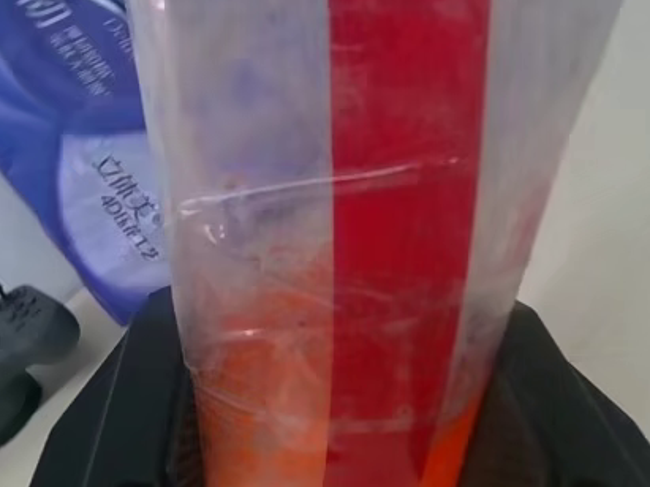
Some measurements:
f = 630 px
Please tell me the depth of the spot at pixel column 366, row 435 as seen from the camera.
6.6 centimeters.
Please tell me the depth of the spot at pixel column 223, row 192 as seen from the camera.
5.9 centimeters.
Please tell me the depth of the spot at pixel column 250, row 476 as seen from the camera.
7.0 centimeters.
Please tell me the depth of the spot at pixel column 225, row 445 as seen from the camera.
6.9 centimeters.
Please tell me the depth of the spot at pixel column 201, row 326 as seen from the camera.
6.4 centimeters.
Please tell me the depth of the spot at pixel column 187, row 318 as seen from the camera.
6.6 centimeters.
